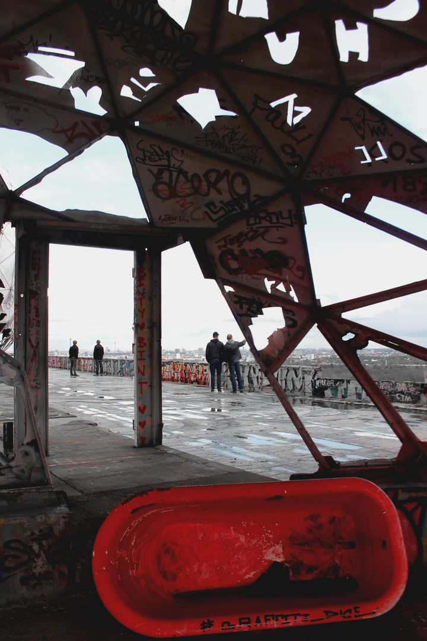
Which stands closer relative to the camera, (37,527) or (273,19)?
(37,527)

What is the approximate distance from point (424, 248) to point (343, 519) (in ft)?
10.2

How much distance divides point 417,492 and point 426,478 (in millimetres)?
716

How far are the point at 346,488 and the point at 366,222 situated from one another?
10.6 ft

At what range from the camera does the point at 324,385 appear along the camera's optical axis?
15469 millimetres

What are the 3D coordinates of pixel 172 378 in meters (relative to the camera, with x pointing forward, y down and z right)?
(24.91, 3.22, -2.26)

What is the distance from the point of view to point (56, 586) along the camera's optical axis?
131 inches

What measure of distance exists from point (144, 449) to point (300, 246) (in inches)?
137

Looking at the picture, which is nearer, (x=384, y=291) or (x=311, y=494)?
(x=311, y=494)

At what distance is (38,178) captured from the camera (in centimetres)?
505

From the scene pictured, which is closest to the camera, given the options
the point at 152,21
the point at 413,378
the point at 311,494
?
the point at 311,494

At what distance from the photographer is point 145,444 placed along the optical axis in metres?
6.45

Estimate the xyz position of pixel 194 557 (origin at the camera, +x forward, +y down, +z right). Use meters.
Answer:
(3.21, 1.70, -0.13)

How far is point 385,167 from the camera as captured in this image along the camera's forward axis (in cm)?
510

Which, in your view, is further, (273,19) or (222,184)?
(222,184)

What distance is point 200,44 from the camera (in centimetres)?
469

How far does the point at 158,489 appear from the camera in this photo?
309cm

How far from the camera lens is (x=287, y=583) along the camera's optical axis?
10.6 feet

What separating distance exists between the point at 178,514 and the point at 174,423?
274 inches

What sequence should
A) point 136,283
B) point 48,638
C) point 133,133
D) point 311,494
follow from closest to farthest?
point 48,638 < point 311,494 < point 133,133 < point 136,283

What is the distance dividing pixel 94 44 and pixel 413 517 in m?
5.45

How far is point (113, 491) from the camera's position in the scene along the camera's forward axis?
4.29 m

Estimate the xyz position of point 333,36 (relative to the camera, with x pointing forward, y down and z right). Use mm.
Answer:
(4574, -2904, 1229)
